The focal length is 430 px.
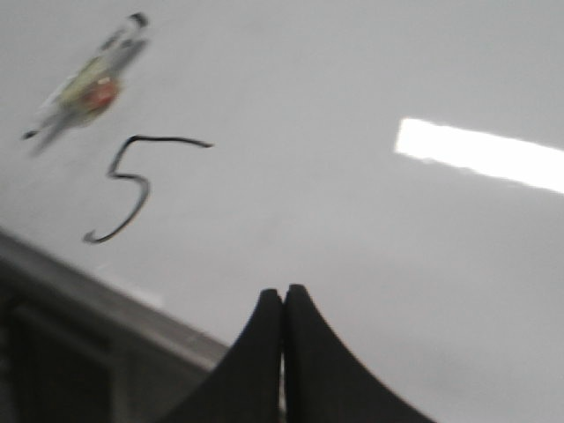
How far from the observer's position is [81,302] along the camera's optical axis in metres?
0.306

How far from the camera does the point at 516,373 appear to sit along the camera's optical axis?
235 mm

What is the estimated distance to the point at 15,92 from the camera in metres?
0.405

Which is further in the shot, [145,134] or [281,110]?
[145,134]

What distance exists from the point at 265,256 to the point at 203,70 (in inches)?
6.50

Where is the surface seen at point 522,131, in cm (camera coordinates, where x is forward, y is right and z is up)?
(27.2, 14.8, 4.4)

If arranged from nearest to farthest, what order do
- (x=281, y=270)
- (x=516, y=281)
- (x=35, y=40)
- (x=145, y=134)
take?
1. (x=516, y=281)
2. (x=281, y=270)
3. (x=145, y=134)
4. (x=35, y=40)

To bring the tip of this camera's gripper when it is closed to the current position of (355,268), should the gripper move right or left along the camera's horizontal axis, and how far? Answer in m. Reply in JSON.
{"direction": "right", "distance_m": 0.043}

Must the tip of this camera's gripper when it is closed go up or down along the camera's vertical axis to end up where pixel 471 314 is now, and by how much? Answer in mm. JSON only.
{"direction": "down", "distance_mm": 32}

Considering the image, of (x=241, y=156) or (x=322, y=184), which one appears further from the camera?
(x=241, y=156)

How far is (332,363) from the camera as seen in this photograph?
0.077 m

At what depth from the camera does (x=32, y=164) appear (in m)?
0.369

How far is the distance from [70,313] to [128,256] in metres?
0.060

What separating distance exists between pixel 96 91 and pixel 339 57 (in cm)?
20.3

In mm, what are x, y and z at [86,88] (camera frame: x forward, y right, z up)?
(360, -165, 94)

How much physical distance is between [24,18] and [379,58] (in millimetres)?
363

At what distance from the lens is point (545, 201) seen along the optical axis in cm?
25.6

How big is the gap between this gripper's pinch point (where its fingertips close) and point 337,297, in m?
0.158

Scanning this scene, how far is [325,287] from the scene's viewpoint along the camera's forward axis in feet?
0.896

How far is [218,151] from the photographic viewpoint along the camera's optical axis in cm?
32.4

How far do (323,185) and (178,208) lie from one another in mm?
109

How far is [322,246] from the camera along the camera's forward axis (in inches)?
11.07

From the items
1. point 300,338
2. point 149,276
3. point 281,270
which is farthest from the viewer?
point 149,276

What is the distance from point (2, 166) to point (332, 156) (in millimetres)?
289

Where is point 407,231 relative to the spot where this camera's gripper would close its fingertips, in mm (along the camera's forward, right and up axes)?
(153, 76, 14)

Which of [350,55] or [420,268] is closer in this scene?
[420,268]

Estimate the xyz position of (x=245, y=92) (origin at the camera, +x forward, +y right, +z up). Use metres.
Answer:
(0.334, -0.031, 0.085)
